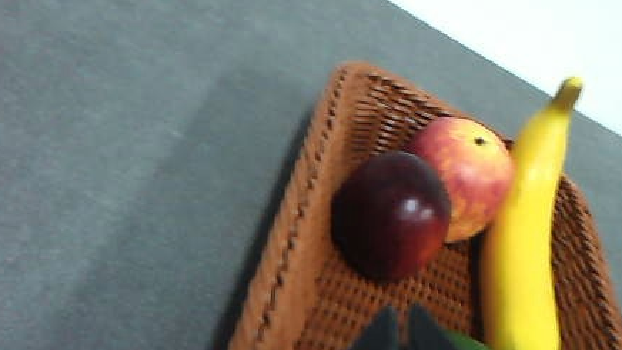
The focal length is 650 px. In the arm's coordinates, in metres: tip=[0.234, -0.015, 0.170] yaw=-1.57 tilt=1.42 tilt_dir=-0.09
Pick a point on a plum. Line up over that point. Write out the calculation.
Plum: pixel (390, 215)
Spot straight below the gripper: below the picture
Error right in the picture ≈ 0.040 m
Error up in the picture ≈ 0.174 m
Picture right, in the arm's axes = (cos(yaw), sin(yaw)) = (cos(-1.57), sin(-1.57)) = (0.001, -1.000)
Picture up, in the arm's axes = (-sin(yaw), cos(yaw)) = (1.000, 0.001)
Move = error right · picture right + error up · picture up = 0.040 · (0.001, -1.000) + 0.174 · (1.000, 0.001) = (0.174, -0.040) m
Goal = tip + move = (0.234, -0.015) + (0.174, -0.040) = (0.408, -0.055) m
Distance to move = √(0.174² + (-0.040)²) = 0.179 m
Lined up before moving (within 0.02 m)? 0.179 ≥ 0.02, so no
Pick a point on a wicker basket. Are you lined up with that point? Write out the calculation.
Wicker basket: pixel (293, 269)
Spot straight below the gripper: below the picture
Error right in the picture ≈ -0.002 m
Error up in the picture ≈ 0.106 m
Picture right, in the arm's axes = (cos(yaw), sin(yaw)) = (cos(-1.57), sin(-1.57)) = (0.001, -1.000)
Picture up, in the arm's axes = (-sin(yaw), cos(yaw)) = (1.000, 0.001)
Move = error right · picture right + error up · picture up = -0.002 · (0.001, -1.000) + 0.106 · (1.000, 0.001) = (0.106, 0.002) m
Goal = tip + move = (0.234, -0.015) + (0.106, 0.002) = (0.340, -0.013) m
Distance to move = √(0.106² + 0.002²) = 0.106 m
Lined up (within 0.02 m)? 0.106 ≥ 0.02, so no
